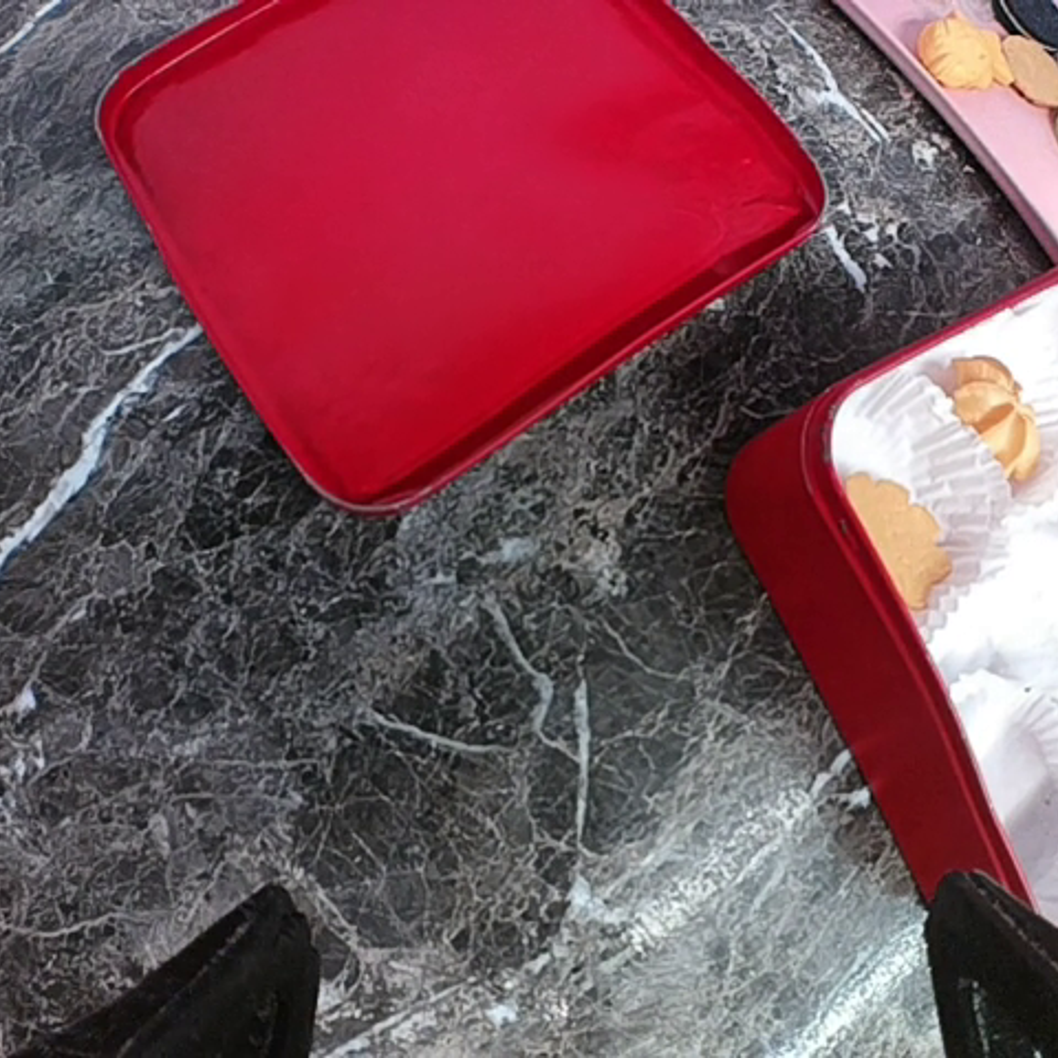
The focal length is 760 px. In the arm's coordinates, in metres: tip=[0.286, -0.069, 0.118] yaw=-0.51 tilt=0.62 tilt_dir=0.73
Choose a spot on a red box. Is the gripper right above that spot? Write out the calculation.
Red box: at (849, 622)
Where the gripper would land: (531, 796)
Offset right in the picture ≈ 0.074 m
Offset up in the picture ≈ 0.045 m
Picture right, in the arm's axes = (cos(yaw), sin(yaw)) = (cos(-0.51), sin(-0.51)) = (0.873, -0.488)
Picture up, in the arm's axes = (-sin(yaw), cos(yaw)) = (0.488, 0.873)
Move = offset right · picture right + offset up · picture up = 0.074 · (0.873, -0.488) + 0.045 · (0.488, 0.873) = (0.087, 0.003) m
Target = tip + move = (0.286, -0.069) + (0.087, 0.003) = (0.373, -0.066) m
Length of the move = √(0.087² + 0.003²) = 0.087 m
Lined up (within 0.02 m)? 0.087 ≥ 0.02, so no
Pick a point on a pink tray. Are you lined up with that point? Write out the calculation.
Pink tray: at (1006, 131)
Where the gripper would land: (531, 796)
Offset right in the picture ≈ 0.200 m
Offset up in the picture ≈ 0.251 m
Picture right, in the arm's axes = (cos(yaw), sin(yaw)) = (cos(-0.51), sin(-0.51)) = (0.873, -0.488)
Picture up, in the arm's axes = (-sin(yaw), cos(yaw)) = (0.488, 0.873)
Move = offset right · picture right + offset up · picture up = 0.200 · (0.873, -0.488) + 0.251 · (0.488, 0.873) = (0.297, 0.122) m
Target = tip + move = (0.286, -0.069) + (0.297, 0.122) = (0.583, 0.053) m
Length of the move = √(0.297² + 0.122²) = 0.321 m
Lined up (within 0.02 m)? 0.321 ≥ 0.02, so no
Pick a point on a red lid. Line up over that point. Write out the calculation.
Red lid: at (422, 210)
Where the gripper would land: (531, 796)
Offset right in the picture ≈ -0.035 m
Offset up in the picture ≈ 0.167 m
Picture right, in the arm's axes = (cos(yaw), sin(yaw)) = (cos(-0.51), sin(-0.51)) = (0.873, -0.488)
Picture up, in the arm's axes = (-sin(yaw), cos(yaw)) = (0.488, 0.873)
Move = offset right · picture right + offset up · picture up = -0.035 · (0.873, -0.488) + 0.167 · (0.488, 0.873) = (0.051, 0.163) m
Target = tip + move = (0.286, -0.069) + (0.051, 0.163) = (0.337, 0.094) m
Length of the move = √(0.051² + 0.163²) = 0.171 m
Lined up before the move (within 0.02 m)? 0.171 ≥ 0.02, so no
